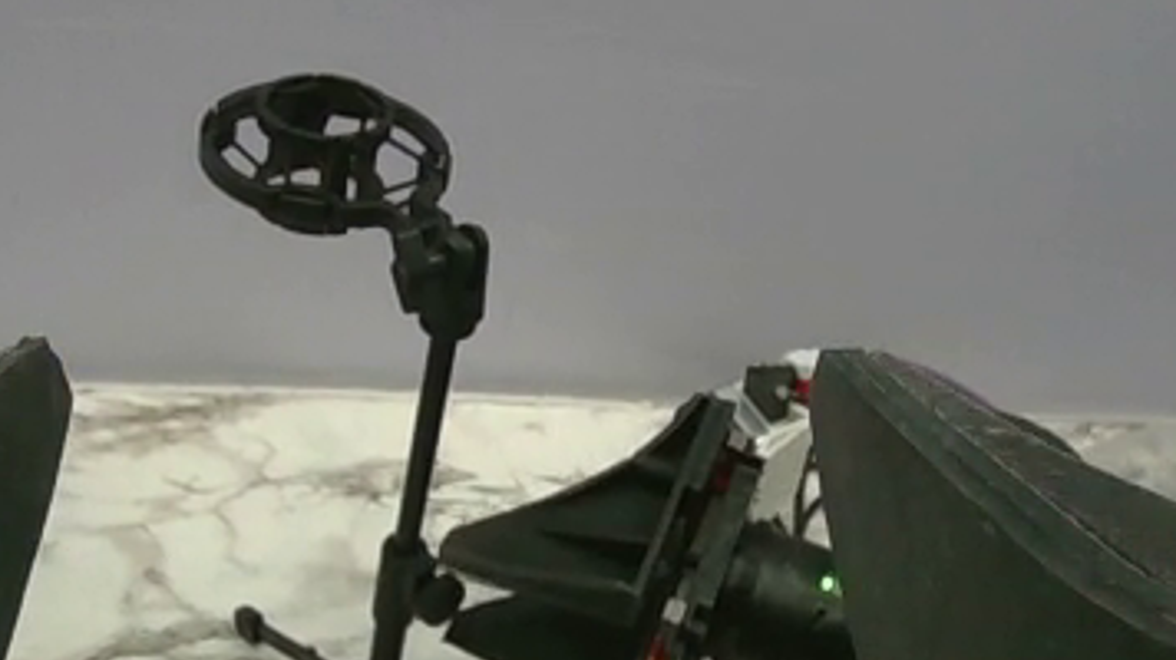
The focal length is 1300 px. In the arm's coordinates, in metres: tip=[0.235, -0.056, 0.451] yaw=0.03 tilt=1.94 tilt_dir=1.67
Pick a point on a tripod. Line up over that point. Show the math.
Tripod: pixel (411, 506)
Going straight down, the gripper lands: below the image
Gap right in the image ≈ 0.016 m
Gap up in the image ≈ 0.261 m
Image right, in the arm's axes = (cos(yaw), sin(yaw)) = (cos(0.03), sin(0.03)) = (1.000, 0.030)
Image up, in the arm's axes = (-sin(yaw), cos(yaw)) = (-0.030, 1.000)
Move = gap right × image right + gap up × image up = 0.016 × (1.000, 0.030) + 0.261 × (-0.030, 1.000) = (0.008, 0.261) m
New position = tip + move = (0.235, -0.056) + (0.008, 0.261) = (0.243, 0.205) m
Distance to move = √(0.008² + 0.261²) = 0.261 m
Lined up to begin with (within 0.02 m)? 0.261 ≥ 0.02, so no
